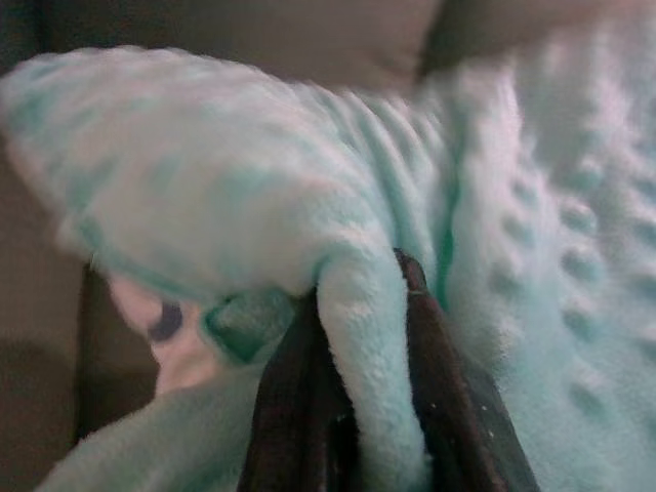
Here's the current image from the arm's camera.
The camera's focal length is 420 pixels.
range to the point at (x=17, y=365)	31 cm.
distance camera to the plush fabric at pixel (x=359, y=350)	6 cm.
the point at (x=576, y=228) compared to the point at (x=257, y=253), nearer	The point at (x=257, y=253).
